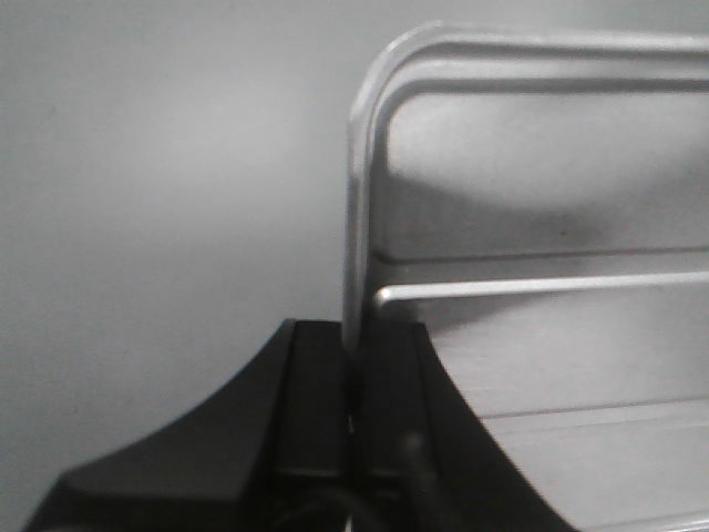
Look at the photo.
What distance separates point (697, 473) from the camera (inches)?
7.2 inches.
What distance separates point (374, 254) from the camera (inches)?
5.3 inches.
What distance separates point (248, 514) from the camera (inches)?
2.4 inches.
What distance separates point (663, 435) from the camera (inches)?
6.8 inches.
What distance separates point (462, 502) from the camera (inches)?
2.6 inches.
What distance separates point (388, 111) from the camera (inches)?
4.8 inches.
